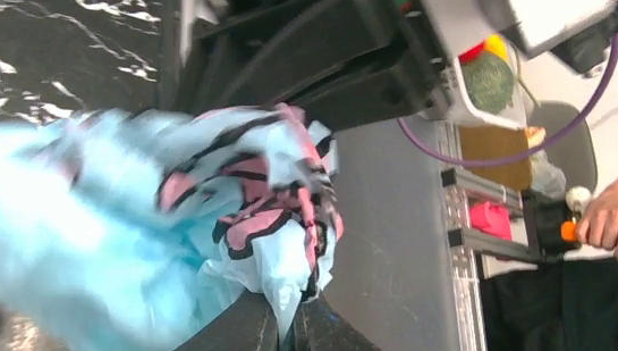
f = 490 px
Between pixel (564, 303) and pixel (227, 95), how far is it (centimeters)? Just about 97.4 centimetres.
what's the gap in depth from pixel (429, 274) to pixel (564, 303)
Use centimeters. Close to 19.0 centimetres.
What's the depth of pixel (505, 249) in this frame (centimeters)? Depth: 91.0 centimetres.
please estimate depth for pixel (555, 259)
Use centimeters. Close to 103.0 centimetres.
